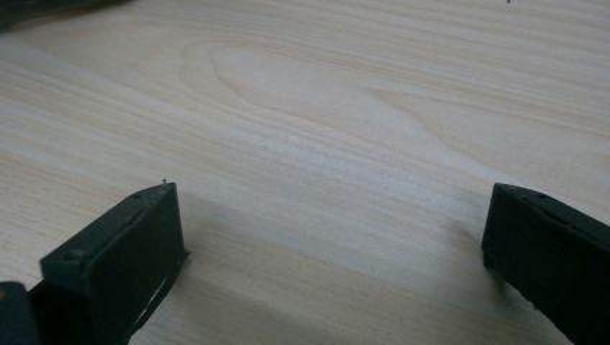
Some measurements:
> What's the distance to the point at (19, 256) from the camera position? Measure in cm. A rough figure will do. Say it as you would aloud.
ten centimetres
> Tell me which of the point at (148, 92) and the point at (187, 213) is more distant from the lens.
the point at (148, 92)
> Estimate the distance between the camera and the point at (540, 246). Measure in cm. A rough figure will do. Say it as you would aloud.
seven centimetres
